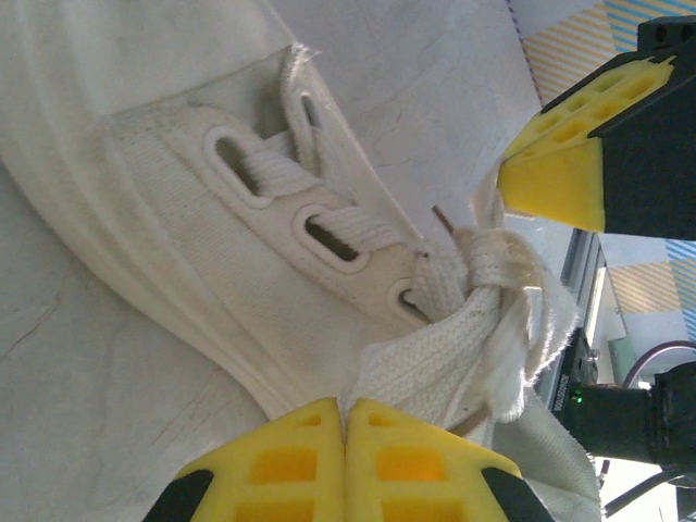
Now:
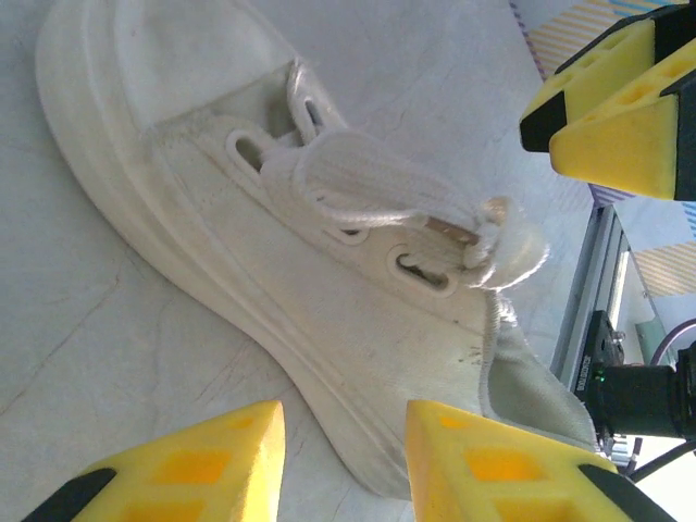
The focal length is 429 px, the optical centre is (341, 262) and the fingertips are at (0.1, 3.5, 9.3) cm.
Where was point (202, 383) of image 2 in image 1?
[160, 423]
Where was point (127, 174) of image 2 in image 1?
[72, 173]
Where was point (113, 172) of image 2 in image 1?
[54, 169]
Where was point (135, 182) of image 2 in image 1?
[81, 183]
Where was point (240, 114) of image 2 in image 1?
[223, 107]
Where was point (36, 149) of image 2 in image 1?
out of view
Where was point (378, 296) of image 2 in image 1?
[376, 334]
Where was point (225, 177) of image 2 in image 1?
[200, 185]
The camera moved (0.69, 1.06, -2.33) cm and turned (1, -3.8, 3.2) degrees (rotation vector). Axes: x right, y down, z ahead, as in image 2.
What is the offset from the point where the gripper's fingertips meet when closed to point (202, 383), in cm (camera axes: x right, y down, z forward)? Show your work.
In image 1: (160, 423)
Lens distortion: small
Corrected for the turn = (160, 423) rotated by (-1, 3.8, -3.2) degrees = (201, 436)
Parallax in y = 436 - 383 = 53 px
Pixels from centre = 436 - 262 = 174 px
Depth = (focal length · move down - pixels from centre · move ahead) / parallax = (429 · 1.06 - 174 · (-2.33)) / 53 = (454.74 - (-405.42)) / 53 = 860.16 / 53 = 16.2 cm
Right of the camera = (x - centre x) · depth / focal length = (202 - 341) · 16.2 / 429 = -5.2 cm
Down from the camera = (y - centre y) · depth / focal length = (383 - 262) · 16.2 / 429 = 4.6 cm
From the fingertips = (right, down, depth) - fingertips = (-5.2, 4.6, 16.2) - (0.1, 3.5, 9.3) = (-5.3, 1.1, 6.9) cm
Would the fingertips close on that exact spot? no
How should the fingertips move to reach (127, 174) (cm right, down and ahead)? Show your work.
In image 1: (72, 173)
Lens distortion: small
Corrected for the turn = (72, 173) rotated by (-1, 3.8, -3.2) degrees = (107, 198)
Parallax in y = 198 - 174 = 24 px
Pixels from centre = 198 - 262 = -64 px
Depth = (focal length · move down - pixels from centre · move ahead) / parallax = (429 · 1.06 - (-64) · (-2.33)) / 24 = (454.74 - 149.12) / 24 = 305.62 / 24 = 12.7 cm
Right of the camera = (x - centre x) · depth / focal length = (127 - 341) · 12.7 / 429 = -6.3 cm
Down from the camera = (y - centre y) · depth / focal length = (174 - 262) · 12.7 / 429 = -2.6 cm
From the fingertips = (right, down, depth) - fingertips = (-6.3, -2.6, 12.7) - (0.1, 3.5, 9.3) = (-6.4, -6.1, 3.4) cm
Would the fingertips close on that exact spot? no
